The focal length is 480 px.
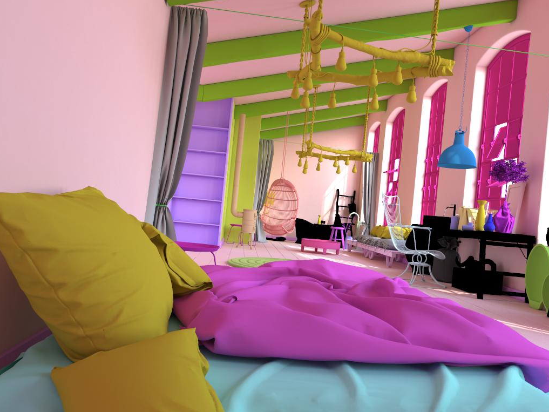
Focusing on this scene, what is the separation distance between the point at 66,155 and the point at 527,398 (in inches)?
89.5

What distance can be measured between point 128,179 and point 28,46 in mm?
1897

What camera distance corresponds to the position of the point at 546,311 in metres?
5.06

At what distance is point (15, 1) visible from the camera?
1.78 metres

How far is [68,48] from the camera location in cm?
232

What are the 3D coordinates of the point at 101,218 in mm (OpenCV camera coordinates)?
(-629, 45, 1738)

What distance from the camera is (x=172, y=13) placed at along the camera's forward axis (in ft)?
16.0

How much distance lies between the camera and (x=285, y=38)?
6.56 metres

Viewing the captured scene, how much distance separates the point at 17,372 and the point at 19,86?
1072 mm

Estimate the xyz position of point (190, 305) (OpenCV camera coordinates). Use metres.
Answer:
(-0.39, 0.47, 2.23)

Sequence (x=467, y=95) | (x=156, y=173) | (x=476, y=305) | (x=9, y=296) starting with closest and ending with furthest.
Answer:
(x=9, y=296) → (x=156, y=173) → (x=476, y=305) → (x=467, y=95)

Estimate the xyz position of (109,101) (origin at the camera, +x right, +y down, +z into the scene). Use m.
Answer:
(-1.05, -0.66, 3.06)

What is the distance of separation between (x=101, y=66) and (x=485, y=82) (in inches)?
271

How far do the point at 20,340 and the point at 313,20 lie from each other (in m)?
3.32

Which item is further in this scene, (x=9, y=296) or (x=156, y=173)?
(x=156, y=173)

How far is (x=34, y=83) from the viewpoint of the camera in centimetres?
200

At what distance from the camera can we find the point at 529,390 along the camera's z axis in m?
1.76

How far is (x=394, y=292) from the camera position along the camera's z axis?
7.48 ft

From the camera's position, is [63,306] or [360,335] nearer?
[63,306]

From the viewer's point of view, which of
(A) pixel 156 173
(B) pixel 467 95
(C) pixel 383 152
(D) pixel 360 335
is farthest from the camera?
(C) pixel 383 152

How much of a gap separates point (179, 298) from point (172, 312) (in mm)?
80

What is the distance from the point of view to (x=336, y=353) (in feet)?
5.71

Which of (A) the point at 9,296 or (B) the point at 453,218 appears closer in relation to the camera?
(A) the point at 9,296
